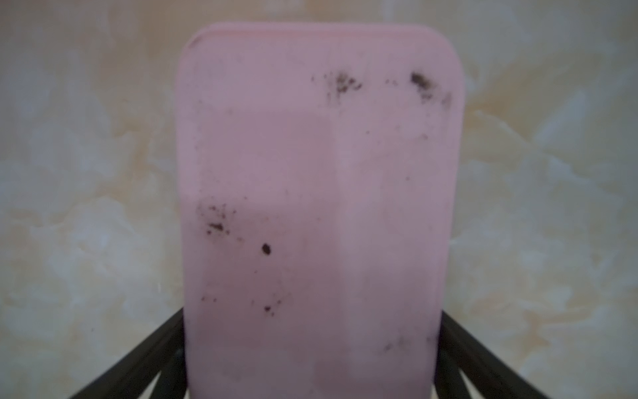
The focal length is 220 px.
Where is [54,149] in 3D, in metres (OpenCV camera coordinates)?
(-0.119, -0.018, 0.103)

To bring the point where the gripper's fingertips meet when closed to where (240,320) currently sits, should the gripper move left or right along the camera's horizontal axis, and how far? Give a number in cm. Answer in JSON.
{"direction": "left", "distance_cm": 2.4}

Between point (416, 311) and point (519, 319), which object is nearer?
point (416, 311)

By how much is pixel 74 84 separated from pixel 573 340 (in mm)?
251

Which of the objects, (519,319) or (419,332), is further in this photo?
(519,319)

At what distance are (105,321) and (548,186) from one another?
0.708 feet

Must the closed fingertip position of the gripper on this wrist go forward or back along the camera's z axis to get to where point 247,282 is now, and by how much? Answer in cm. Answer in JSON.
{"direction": "back", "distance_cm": 2.4}

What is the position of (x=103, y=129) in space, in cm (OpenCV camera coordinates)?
(-9.4, -2.6, 10.1)

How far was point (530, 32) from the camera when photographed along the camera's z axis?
0.289 ft

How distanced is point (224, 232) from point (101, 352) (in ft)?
0.371

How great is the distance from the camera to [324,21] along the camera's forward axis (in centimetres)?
9.1

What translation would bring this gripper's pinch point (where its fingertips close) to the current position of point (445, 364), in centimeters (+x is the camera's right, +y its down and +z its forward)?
(4.8, 0.9, -1.3)

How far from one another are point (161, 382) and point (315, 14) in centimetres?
13.7

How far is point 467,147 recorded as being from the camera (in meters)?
0.095

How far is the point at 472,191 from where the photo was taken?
0.318 feet

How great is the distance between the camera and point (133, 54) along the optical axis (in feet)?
0.315

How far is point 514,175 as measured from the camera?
95mm

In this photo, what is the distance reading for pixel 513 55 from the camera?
0.089 meters

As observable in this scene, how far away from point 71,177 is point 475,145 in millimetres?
182

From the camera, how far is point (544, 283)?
101 mm

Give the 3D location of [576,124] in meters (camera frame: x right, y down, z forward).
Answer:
(0.109, -0.026, 0.092)

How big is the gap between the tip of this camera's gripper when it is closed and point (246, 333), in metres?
0.032

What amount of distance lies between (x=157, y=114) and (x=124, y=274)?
0.074 meters

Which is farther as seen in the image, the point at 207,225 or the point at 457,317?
the point at 457,317

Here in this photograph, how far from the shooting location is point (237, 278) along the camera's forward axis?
0.071 metres
